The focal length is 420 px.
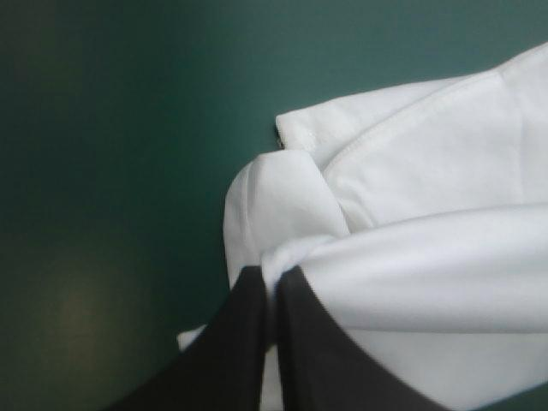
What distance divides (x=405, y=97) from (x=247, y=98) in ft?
0.272

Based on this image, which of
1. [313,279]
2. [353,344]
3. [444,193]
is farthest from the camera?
[444,193]

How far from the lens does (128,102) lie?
0.230 m

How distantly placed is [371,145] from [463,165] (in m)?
0.049

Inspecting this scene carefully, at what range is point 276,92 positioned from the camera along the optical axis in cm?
23.3

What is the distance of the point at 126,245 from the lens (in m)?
0.221

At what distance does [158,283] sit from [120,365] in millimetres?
43

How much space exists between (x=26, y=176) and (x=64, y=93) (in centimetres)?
4.8

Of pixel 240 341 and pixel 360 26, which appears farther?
pixel 360 26

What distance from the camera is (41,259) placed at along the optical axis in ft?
0.718

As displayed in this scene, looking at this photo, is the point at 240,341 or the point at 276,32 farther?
the point at 276,32

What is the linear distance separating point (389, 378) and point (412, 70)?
7.94 inches

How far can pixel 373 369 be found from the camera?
7.0 cm

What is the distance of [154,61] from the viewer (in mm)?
234

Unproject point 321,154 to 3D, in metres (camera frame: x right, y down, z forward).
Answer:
(0.025, -0.015, 0.208)

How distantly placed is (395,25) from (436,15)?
2.4cm

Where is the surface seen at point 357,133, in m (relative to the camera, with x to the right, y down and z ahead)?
(0.043, -0.026, 0.211)

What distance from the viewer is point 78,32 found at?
0.235 metres

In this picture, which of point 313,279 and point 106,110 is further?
point 106,110

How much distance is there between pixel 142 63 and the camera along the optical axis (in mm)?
233

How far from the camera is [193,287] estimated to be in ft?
0.717

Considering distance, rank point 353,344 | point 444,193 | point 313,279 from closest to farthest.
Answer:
point 353,344 < point 313,279 < point 444,193

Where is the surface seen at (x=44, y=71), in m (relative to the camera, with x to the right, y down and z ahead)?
(-0.122, -0.061, 0.232)
